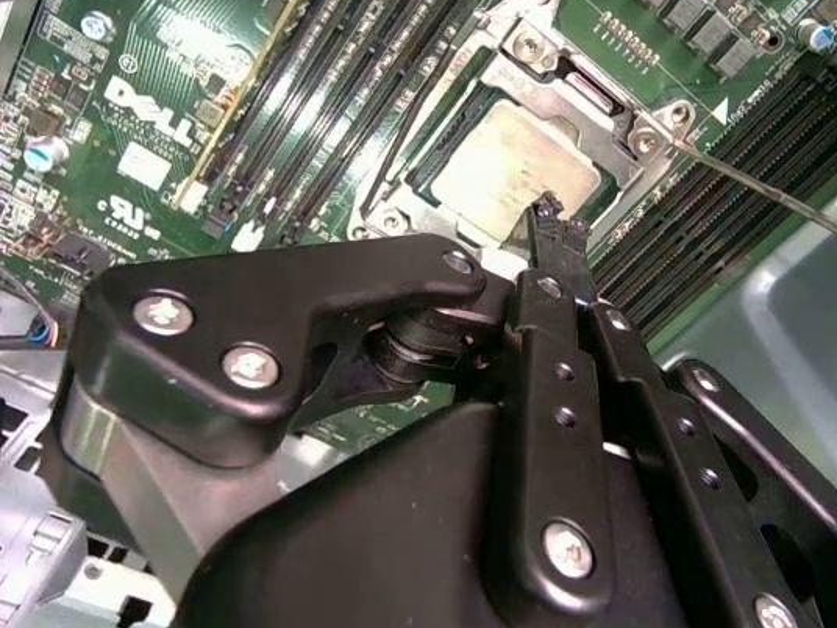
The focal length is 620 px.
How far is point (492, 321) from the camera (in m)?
0.115
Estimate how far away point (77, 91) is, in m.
0.179
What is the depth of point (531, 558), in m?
0.061
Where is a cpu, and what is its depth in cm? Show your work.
Location: (509, 171)
Opposite edges: (482, 231), (550, 135)
Size in the image = sqrt((550 - 482)^2 + (231 - 135)^2) = 118 px
Physical size: about 3.8 cm
Distance = focal length * physical size / size in the image = 620 * 3.8 / 118 = 20.0 cm
